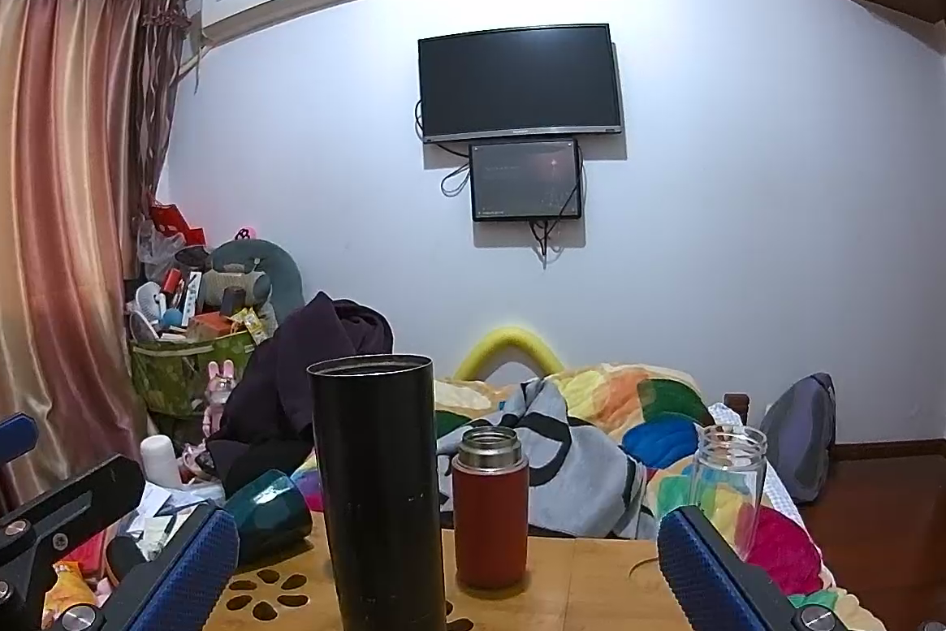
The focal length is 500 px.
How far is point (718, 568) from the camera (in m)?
0.084
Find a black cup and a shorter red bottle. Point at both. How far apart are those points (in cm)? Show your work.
Black cup: pixel (375, 442), depth ≈ 23.0 cm
Shorter red bottle: pixel (488, 471), depth ≈ 36.9 cm
Offset in the image plane ≈ 7.7 cm
Depth offset = 36.9 − 23.0 = 13.9 cm
Straight-line distance = √(offset in the image plane² + depth offset²) = √(7.7² + 13.9²) = 15.9 cm
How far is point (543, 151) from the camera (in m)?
1.658
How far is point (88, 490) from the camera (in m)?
0.117
